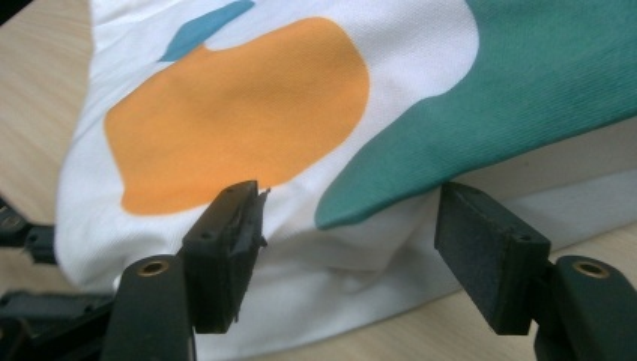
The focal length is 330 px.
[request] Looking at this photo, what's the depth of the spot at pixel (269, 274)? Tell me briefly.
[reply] About 13.8 cm from the camera.
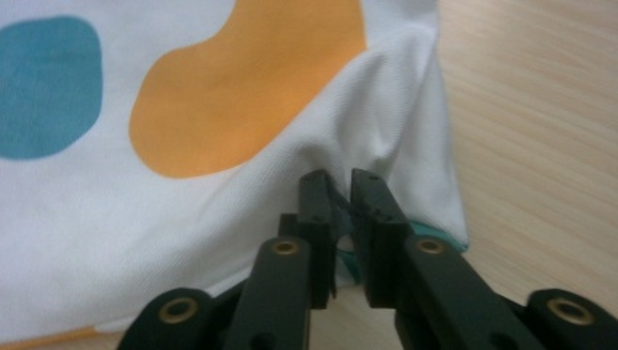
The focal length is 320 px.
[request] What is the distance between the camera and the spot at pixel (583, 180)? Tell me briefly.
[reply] Approximately 17.0 cm.
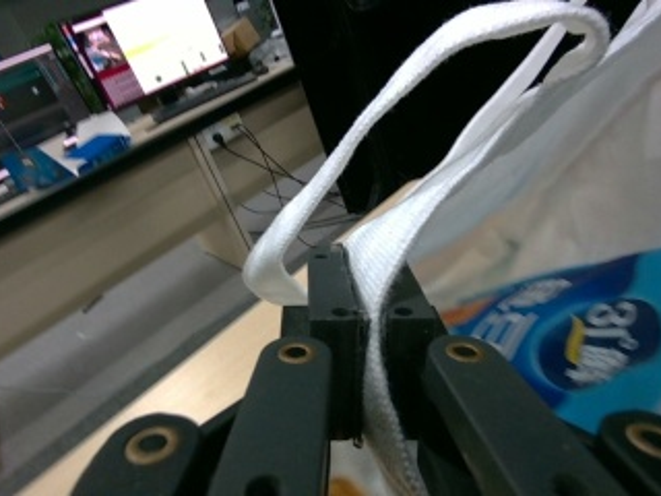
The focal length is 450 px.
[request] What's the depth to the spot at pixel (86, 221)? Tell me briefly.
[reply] The depth is 153.5 cm.
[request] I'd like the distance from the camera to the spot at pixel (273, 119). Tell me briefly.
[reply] The depth is 191.2 cm.
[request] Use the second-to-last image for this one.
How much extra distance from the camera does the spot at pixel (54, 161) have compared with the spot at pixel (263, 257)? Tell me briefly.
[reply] The spot at pixel (54, 161) sits 10.1 cm further back.
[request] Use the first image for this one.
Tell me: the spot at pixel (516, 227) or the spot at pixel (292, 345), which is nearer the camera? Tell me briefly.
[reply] The nearer one is the spot at pixel (516, 227).
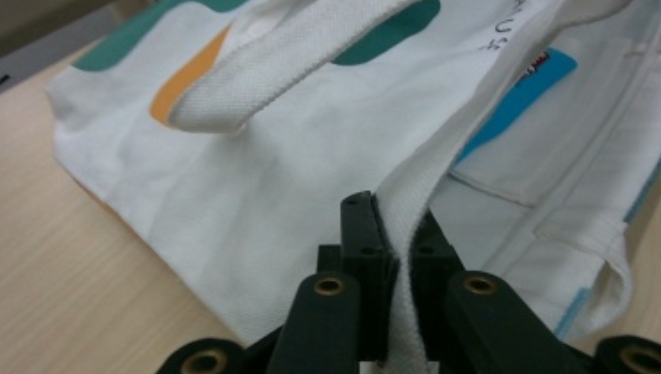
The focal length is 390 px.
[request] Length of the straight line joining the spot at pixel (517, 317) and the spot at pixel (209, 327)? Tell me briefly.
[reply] I get 17.2 cm.
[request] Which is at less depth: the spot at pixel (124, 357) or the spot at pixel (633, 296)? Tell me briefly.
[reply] Going with the spot at pixel (633, 296).
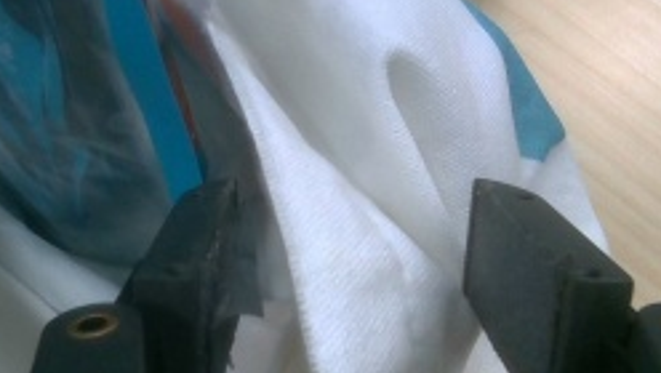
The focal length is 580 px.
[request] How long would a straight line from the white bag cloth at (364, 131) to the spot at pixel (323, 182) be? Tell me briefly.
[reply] 2.2 cm or so.
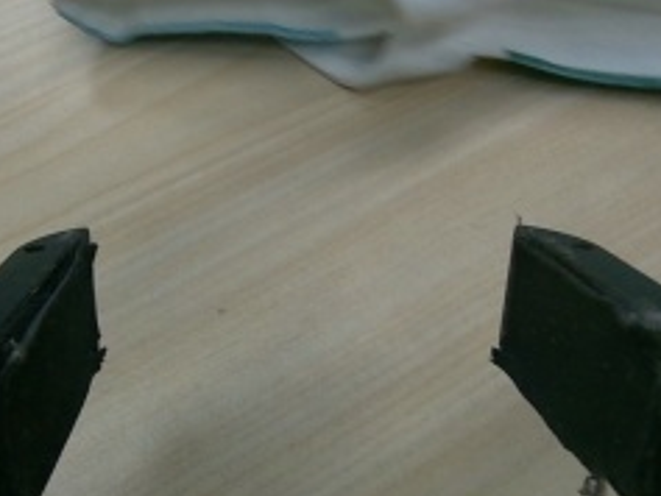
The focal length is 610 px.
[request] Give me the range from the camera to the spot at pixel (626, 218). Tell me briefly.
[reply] I'd estimate 15.9 cm.
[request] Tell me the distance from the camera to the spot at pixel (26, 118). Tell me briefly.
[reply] Roughly 16.6 cm.
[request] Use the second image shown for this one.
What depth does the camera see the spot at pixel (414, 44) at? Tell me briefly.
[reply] Depth: 16.5 cm.
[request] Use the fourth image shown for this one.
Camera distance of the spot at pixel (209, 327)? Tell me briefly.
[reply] I'd estimate 19.7 cm.
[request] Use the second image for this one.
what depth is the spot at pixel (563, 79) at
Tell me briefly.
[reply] Estimated at 20.2 cm.
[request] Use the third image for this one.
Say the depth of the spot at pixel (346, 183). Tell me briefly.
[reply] That's 185.5 cm.
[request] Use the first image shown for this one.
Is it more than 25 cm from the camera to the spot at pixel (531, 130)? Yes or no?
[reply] no
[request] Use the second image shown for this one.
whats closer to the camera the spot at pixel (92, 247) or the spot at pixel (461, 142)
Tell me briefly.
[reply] The spot at pixel (92, 247).
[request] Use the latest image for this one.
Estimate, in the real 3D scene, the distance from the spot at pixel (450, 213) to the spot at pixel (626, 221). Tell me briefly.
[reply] They're about 4.2 cm apart.
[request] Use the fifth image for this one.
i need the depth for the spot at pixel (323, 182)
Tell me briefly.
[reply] That's 10.6 cm.
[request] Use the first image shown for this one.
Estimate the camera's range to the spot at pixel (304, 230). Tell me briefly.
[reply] 11.2 cm from the camera.
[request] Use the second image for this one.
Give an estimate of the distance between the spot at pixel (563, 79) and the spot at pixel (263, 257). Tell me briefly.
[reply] roughly 23.4 cm
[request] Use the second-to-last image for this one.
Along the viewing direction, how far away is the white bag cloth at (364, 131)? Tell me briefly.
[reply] 12.3 cm or so.
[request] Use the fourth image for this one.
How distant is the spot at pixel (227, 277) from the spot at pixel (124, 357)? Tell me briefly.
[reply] Just about 6.7 cm.
